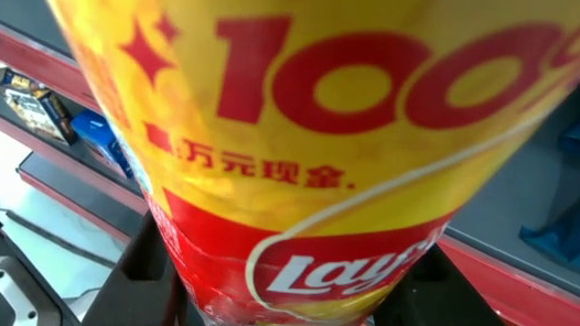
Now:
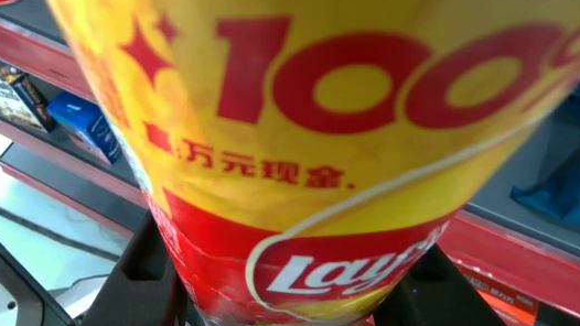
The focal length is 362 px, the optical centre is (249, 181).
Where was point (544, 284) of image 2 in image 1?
[552, 325]
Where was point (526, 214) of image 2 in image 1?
[534, 254]
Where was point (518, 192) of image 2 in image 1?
[527, 232]
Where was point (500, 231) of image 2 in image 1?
[508, 270]
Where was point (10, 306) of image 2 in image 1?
[30, 316]
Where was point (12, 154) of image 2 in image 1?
[31, 163]
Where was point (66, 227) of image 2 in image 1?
[78, 236]
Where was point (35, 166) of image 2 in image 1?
[53, 176]
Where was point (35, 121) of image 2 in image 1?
[58, 134]
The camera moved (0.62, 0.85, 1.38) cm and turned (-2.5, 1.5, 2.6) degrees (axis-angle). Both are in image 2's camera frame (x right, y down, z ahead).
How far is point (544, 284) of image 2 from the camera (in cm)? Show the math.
In image 1: (552, 325)
Lens distortion: small
Without the rotation = (552, 325) rotated by (2.5, -1.5, -2.6) degrees = (537, 291)
Shift in x = 537 - 544 = -7 px, too small to triangulate
Estimated depth ≈ 23.6 cm
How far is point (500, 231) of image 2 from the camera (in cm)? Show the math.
In image 1: (508, 270)
Lens distortion: small
Without the rotation = (508, 270) rotated by (2.5, -1.5, -2.6) degrees = (495, 241)
Shift in y = 241 - 231 = 10 px
Pixels from centre = 241 - 181 = 60 px
Depth = (focal length × move down - pixels from centre × move ahead) / shift = (362 × 0.85 - 60 × 1.38) / 10 = (307.7 - 82.8) / 10 = 224.9 / 10 = 22.5 cm
